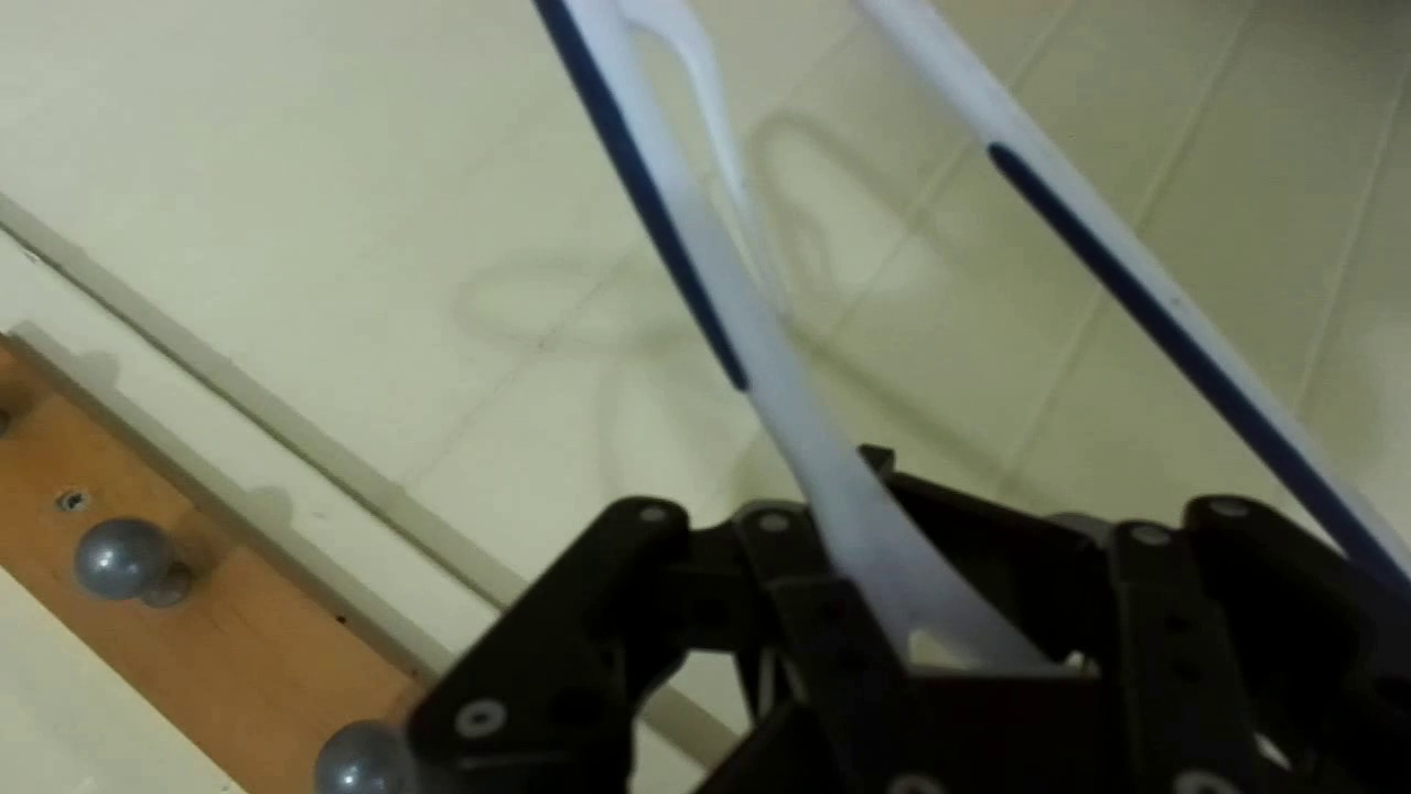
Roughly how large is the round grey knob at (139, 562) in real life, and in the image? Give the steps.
Actual size ≈ 2.8 cm
Endpoints: (76, 552), (189, 570)
Size in pixels = √((189 − 76)² + (570 − 552)²) = 114 px
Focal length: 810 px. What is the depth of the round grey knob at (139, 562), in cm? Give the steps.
Depth = focal length × actual size ÷ size in pixels = 810 × 2.8 ÷ 114 = 19.9 cm
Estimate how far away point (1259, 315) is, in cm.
33.9
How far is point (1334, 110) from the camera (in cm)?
40.8
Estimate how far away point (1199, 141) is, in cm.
39.1
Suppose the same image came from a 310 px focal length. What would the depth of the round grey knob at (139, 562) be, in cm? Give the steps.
Depth = focal length × actual size ÷ size in pixels = 310 × 2.8 ÷ 114 = 7.6 cm
